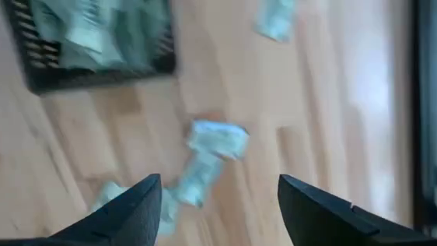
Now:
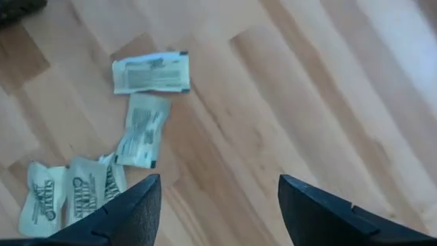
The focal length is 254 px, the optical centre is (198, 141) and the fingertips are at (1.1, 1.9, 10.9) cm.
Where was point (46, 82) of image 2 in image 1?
[135, 122]
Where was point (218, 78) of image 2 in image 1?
[259, 154]
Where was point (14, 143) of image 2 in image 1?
[96, 161]
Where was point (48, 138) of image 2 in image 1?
[124, 163]
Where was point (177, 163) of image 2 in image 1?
[213, 205]
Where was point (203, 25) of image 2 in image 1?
[264, 113]
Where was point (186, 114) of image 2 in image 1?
[230, 173]
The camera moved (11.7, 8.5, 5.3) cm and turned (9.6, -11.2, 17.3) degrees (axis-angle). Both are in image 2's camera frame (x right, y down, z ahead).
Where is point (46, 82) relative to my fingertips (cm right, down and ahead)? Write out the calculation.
Match in image 1: (135, 122)
Lens distortion: small
With the camera's turn undone = (135, 122) rotated by (-9.6, 11.2, -17.3) degrees = (189, 176)
Shift in x = 189 − 46 = 143 px
Pixels from centre = 189 − 198 = -9 px
Depth = (focal length × move right − pixels from centre × move ahead) ÷ shift = (254 × 11.7 − (-9) × 5.3) ÷ 143 = (2971.8 − (-47.7)) ÷ 143 = 3019.5 ÷ 143 = 21.1 cm
Right of the camera ≈ -12.8 cm
Down from the camera ≈ -4.9 cm
From the fingertips = (right, down, depth) − fingertips = (-12.8, -4.9, 21.1) − (1.1, 1.9, 10.9) = (-13.9, -6.8, 10.2) cm
Would closing now pinch that exact spot? no
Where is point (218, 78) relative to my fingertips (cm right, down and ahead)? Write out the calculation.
Match in image 1: (259, 154)
Lens distortion: small
With the camera's turn undone = (259, 154) rotated by (-9.6, 11.2, -17.3) degrees = (324, 171)
Shift in x = 324 − 218 = 106 px
Pixels from centre = 324 − 198 = 126 px
Depth = (focal length × move right − pixels from centre × move ahead) ÷ shift = (254 × 11.7 − 126 × 5.3) ÷ 106 = (2971.8 − 667.8) ÷ 106 = 2304 ÷ 106 = 21.7 cm
Right of the camera = (x − centre x) × depth ÷ focal length = (218 − 198) × 21.7 ÷ 254 = 1.7 cm
Down from the camera = (y − centre y) × depth ÷ focal length = (78 − 141) × 21.7 ÷ 254 = -5.4 cm
From the fingertips = (right, down, depth) − fingertips = (1.7, -5.4, 21.7) − (1.1, 1.9, 10.9) = (0.6, -7.3, 10.8) cm
Would closing now pinch that exact spot? no
